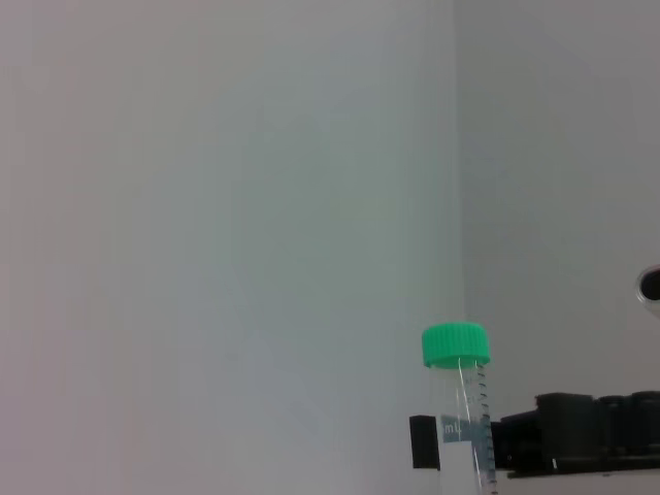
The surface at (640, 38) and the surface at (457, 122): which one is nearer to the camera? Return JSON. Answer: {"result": "surface at (640, 38)"}
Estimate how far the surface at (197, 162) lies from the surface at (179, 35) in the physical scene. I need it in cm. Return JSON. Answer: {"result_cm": 8.1}
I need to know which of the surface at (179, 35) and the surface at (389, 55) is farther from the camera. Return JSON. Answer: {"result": "surface at (389, 55)"}
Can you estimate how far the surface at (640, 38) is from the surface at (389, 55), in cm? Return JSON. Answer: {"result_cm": 22.6}
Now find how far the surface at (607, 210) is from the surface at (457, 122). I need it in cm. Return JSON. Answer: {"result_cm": 18.4}
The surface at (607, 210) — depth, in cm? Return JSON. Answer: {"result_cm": 57.0}
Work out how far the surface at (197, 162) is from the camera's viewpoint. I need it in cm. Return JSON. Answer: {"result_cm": 40.3}
